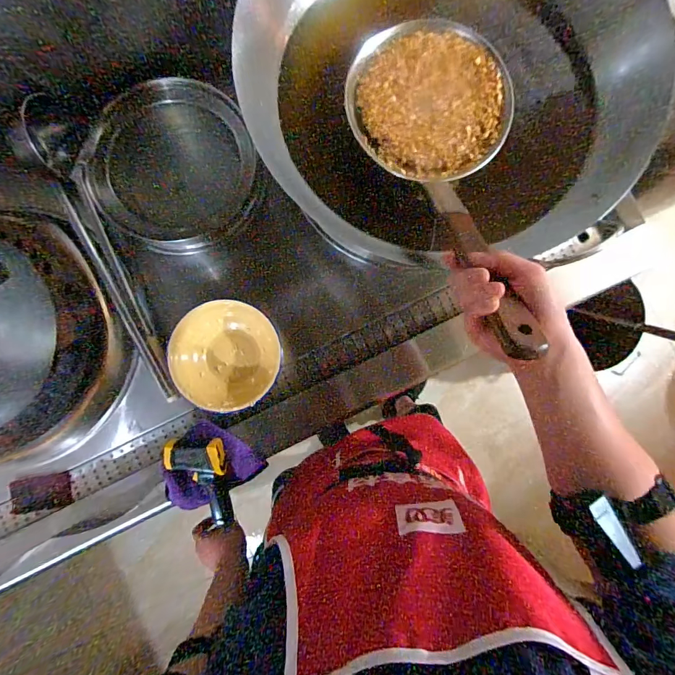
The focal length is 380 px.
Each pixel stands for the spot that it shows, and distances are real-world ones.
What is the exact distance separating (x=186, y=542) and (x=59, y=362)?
407 mm

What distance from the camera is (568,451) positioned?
35.6cm

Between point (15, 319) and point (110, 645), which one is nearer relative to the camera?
point (15, 319)

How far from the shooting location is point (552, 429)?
1.192 feet

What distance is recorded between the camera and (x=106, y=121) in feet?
2.262

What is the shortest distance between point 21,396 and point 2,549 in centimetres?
29.4

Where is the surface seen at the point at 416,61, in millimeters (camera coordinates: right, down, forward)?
(119, -417, 576)

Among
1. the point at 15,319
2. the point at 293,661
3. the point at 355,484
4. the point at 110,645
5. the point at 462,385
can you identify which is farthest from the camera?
the point at 462,385

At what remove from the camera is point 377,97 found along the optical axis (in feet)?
1.873

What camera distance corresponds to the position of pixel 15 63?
58.3cm

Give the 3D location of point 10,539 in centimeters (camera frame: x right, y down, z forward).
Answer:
(-56.6, 35.0, 66.1)

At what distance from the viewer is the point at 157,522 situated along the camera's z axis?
730 mm

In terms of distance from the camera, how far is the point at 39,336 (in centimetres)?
57.9

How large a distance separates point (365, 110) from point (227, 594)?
0.769 metres

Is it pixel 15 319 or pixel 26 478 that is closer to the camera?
pixel 15 319

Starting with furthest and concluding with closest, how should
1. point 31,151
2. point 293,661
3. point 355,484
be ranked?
point 31,151, point 355,484, point 293,661

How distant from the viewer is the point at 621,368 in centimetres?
111.9

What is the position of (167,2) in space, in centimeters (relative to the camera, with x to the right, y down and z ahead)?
(-30.0, -59.0, 67.2)

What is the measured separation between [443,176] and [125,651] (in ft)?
3.124

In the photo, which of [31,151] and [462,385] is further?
[462,385]

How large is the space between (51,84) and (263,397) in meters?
0.621

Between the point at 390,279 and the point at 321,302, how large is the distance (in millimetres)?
139

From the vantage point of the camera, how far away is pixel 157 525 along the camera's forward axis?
73.0 cm
